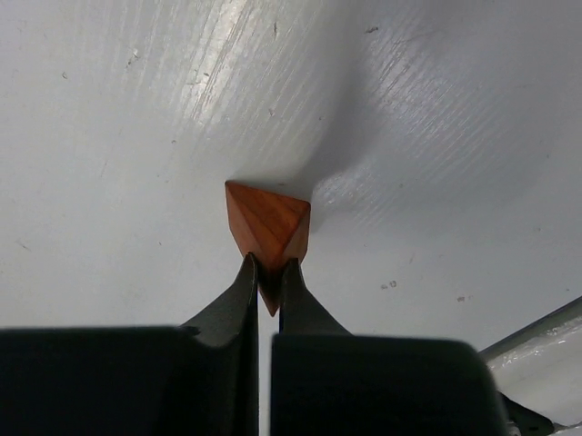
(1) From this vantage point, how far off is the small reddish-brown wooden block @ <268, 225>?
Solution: 5.7 in.
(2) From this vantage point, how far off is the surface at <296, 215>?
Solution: 6.0 in.
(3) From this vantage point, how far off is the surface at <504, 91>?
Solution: 5.0 in.
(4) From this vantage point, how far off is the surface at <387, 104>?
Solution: 5.3 in.
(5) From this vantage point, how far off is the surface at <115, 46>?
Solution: 5.2 in.
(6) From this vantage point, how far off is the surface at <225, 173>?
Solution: 6.4 in.
